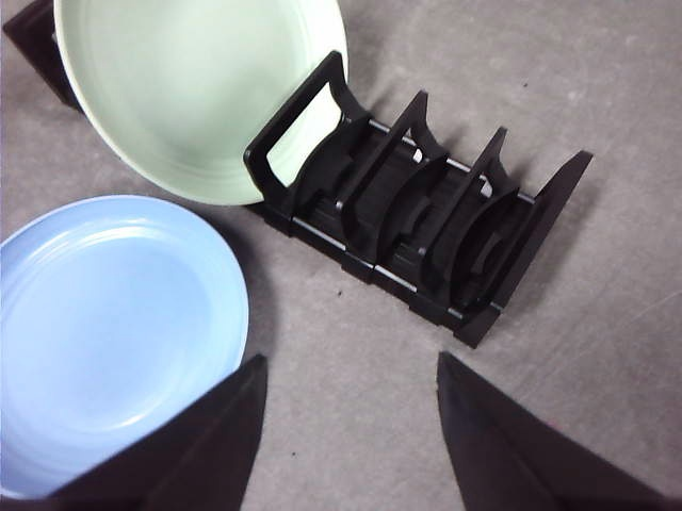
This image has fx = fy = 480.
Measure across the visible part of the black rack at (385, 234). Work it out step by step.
Real size ≈ 17.7 cm
Edge pixels: (283, 105), (535, 253)
Apparent size = √((535 − 283)² + (253 − 105)²) = 292 px
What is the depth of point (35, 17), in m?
0.349
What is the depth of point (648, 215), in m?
0.354
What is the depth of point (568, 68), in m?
0.414
